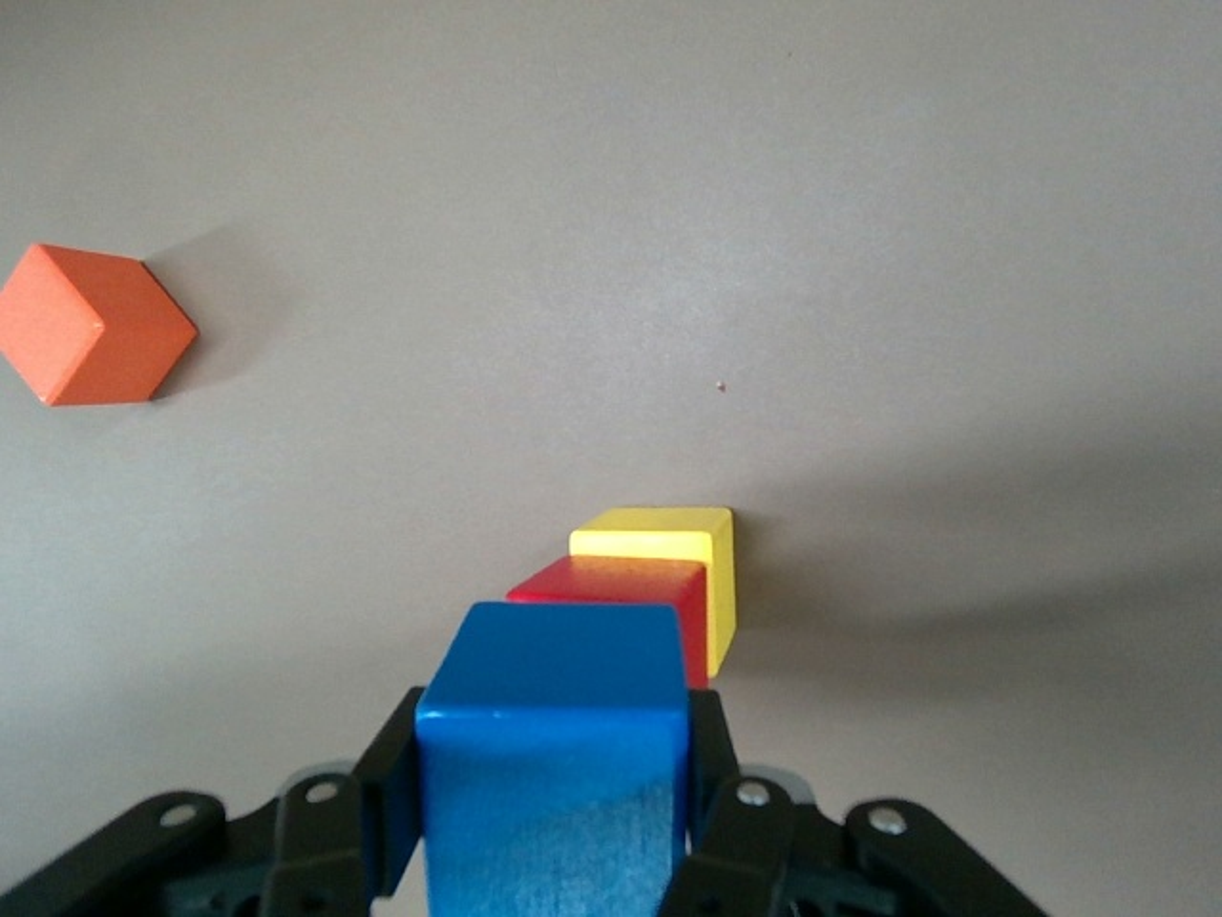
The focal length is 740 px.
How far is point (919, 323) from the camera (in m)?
0.259
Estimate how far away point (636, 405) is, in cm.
29.1
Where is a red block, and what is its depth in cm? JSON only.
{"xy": [613, 581], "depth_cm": 20.8}
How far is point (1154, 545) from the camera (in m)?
0.245
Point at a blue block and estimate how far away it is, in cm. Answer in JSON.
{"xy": [554, 707], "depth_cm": 12.7}
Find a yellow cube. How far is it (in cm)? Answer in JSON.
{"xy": [655, 533], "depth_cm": 23.9}
